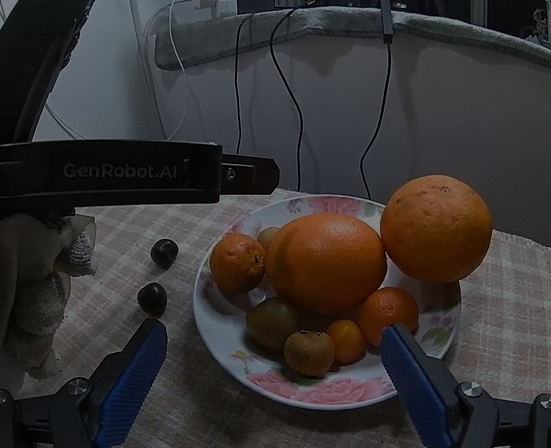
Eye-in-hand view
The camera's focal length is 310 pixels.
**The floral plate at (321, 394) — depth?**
0.136 m

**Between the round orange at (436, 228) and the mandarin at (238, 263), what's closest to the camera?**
The round orange

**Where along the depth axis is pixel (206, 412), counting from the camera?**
0.157 m

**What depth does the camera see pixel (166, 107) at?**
0.571 m

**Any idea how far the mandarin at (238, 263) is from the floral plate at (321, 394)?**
0.091 m

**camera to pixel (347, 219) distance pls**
0.183 m

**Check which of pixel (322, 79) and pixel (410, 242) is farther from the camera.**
Pixel (322, 79)

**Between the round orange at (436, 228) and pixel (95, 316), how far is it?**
0.260 m

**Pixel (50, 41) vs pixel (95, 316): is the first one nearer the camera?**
Yes

